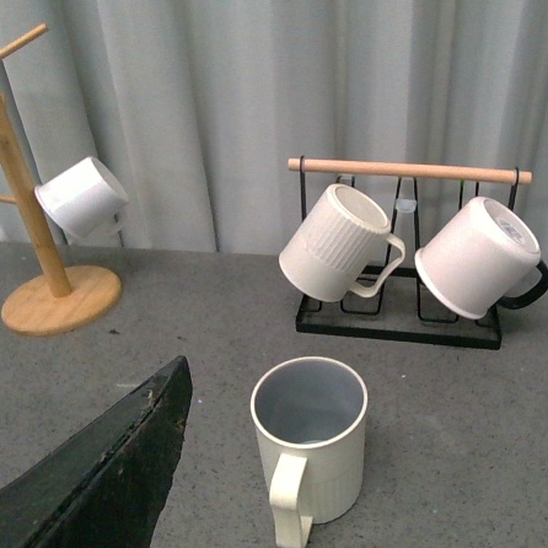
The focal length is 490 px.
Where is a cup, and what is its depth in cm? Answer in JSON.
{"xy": [309, 403], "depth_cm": 40.1}
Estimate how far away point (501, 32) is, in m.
0.535
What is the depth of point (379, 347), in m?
0.528
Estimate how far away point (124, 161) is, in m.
0.651
